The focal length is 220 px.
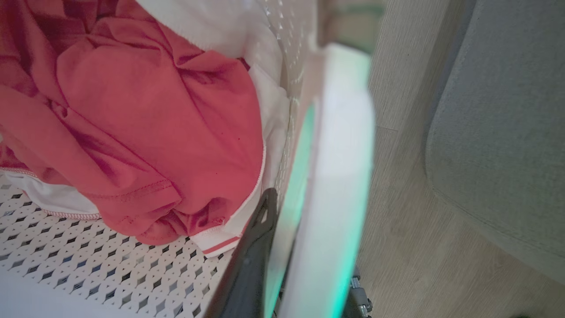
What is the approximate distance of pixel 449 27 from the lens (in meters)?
0.35

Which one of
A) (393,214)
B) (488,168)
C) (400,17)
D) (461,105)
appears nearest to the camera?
(488,168)

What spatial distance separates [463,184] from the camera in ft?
0.70

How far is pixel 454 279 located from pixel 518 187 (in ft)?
1.49

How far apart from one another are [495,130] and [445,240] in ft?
1.20

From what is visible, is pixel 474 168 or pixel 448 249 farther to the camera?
pixel 448 249

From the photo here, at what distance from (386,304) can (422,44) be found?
1.774 ft

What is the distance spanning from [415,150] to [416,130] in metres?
0.04

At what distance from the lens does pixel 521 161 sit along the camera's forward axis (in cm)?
15.4

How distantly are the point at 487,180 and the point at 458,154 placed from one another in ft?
0.13

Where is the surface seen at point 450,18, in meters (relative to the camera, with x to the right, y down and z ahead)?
(0.278, -0.230, 0.347)

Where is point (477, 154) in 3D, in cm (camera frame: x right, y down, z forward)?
(17.6, -0.4, 19.1)

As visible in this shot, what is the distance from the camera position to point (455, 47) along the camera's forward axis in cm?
26.6

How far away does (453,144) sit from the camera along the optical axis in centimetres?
22.3

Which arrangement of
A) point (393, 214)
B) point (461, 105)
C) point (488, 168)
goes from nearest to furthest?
point (488, 168), point (461, 105), point (393, 214)

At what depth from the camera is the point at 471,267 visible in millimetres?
462

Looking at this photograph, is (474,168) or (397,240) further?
(397,240)

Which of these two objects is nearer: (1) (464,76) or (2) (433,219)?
(1) (464,76)

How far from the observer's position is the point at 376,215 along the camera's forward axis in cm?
43.3

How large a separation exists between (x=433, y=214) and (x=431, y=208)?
15 millimetres

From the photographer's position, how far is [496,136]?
6.95 inches

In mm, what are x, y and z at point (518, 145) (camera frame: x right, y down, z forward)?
(179, -10, 158)

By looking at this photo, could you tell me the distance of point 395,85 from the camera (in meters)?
0.37
